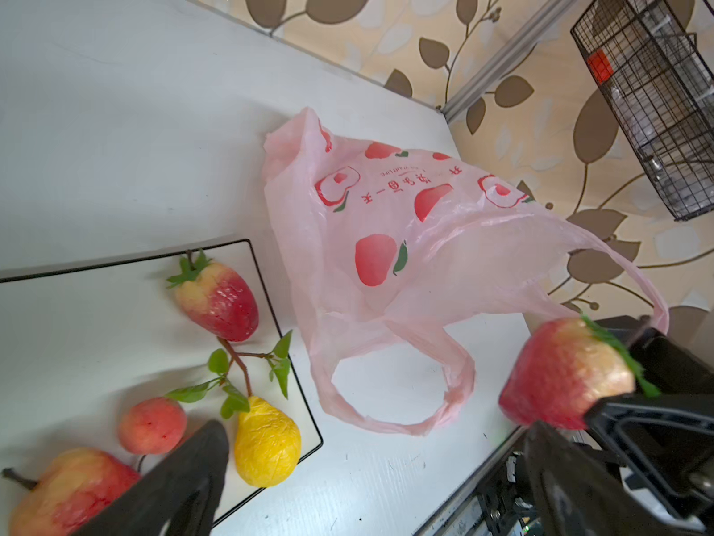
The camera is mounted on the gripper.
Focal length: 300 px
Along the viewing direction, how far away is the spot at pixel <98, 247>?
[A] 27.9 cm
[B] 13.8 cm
[A]
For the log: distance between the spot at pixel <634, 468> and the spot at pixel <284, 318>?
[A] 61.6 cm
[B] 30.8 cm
[B]
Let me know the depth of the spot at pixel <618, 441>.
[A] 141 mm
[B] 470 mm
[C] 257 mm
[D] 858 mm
[A]
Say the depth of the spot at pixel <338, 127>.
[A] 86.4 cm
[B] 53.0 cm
[B]
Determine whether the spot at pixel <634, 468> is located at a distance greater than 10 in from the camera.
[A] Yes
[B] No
[B]
